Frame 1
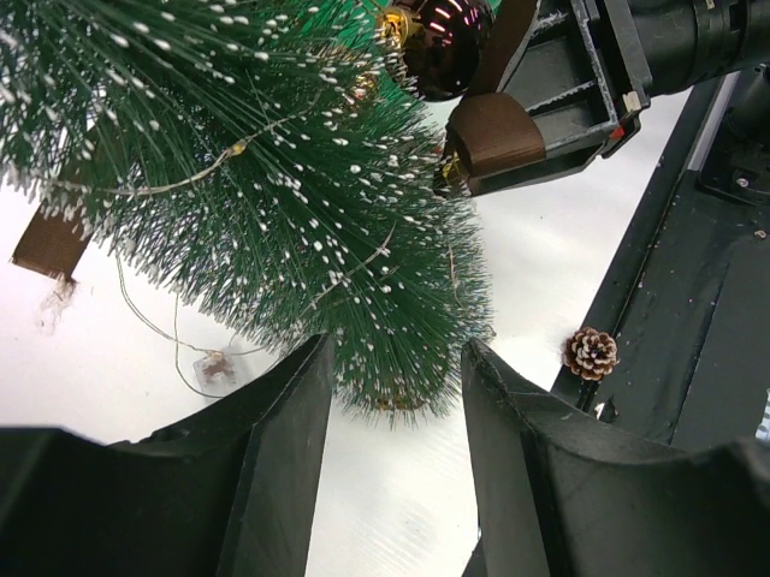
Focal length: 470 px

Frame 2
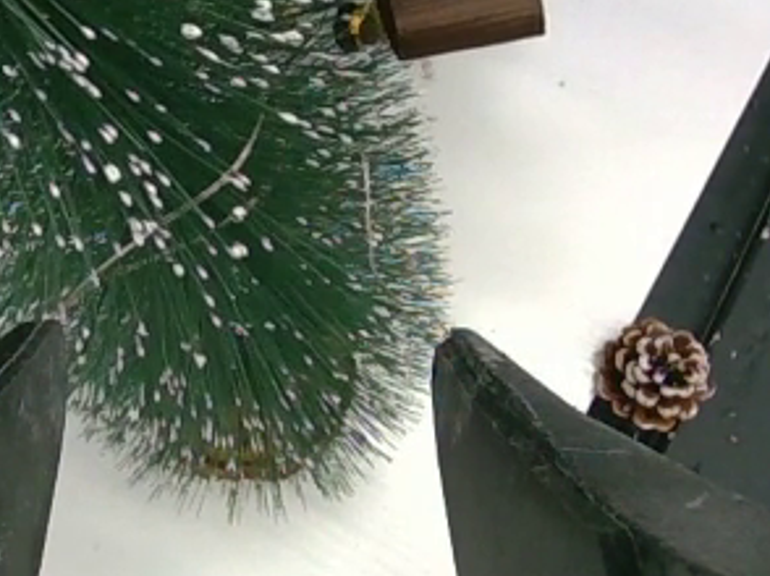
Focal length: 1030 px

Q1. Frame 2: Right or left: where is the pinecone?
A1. right

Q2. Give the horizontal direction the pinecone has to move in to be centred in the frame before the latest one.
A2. left

